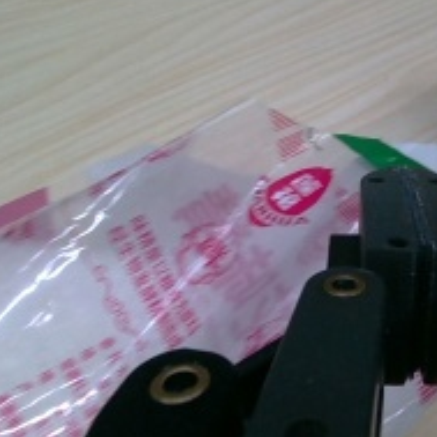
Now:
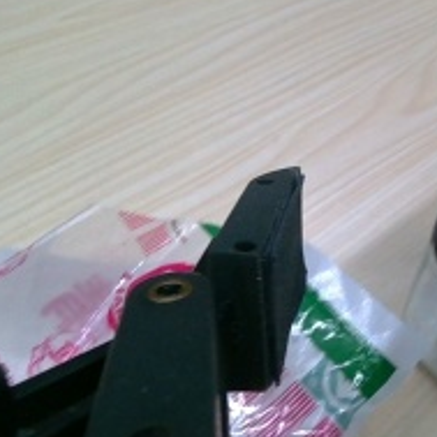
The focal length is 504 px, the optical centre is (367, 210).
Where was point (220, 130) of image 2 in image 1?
[325, 68]
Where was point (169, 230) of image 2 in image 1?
[305, 138]
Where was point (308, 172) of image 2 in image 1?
[415, 109]
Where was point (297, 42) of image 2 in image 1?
out of view
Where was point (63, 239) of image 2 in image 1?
[214, 128]
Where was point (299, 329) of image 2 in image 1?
out of view
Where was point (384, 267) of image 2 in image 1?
out of view
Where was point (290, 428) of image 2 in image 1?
out of view
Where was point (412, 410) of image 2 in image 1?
out of view
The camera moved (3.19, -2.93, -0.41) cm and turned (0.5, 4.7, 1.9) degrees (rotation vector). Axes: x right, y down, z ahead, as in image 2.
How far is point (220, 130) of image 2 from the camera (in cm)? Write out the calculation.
Match in image 1: (325, 68)
Lens distortion: small
Corrected for the turn = (325, 68) rotated by (-0.5, -4.7, -1.9) degrees = (278, 73)
Parallax in x = 278 - 220 = 58 px
Pixels from centre = 278 - 367 = -89 px
Depth = (focal length * move right - pixels from centre * move ahead) / parallax = (504 * 3.19 - (-89) * (-0.41)) / 58 = (1607.76 - 36.49) / 58 = 1571.27 / 58 = 27.1 cm
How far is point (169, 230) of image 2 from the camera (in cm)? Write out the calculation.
Match in image 1: (305, 138)
Lens distortion: small
Corrected for the turn = (305, 138) rotated by (-0.5, -4.7, -1.9) degrees = (260, 144)
Parallax in x = 260 - 169 = 91 px
Pixels from centre = 260 - 367 = -107 px
Depth = (focal length * move right - pixels from centre * move ahead) / parallax = (504 * 3.19 - (-107) * (-0.41)) / 91 = (1607.76 - 43.87) / 91 = 1563.89 / 91 = 17.2 cm
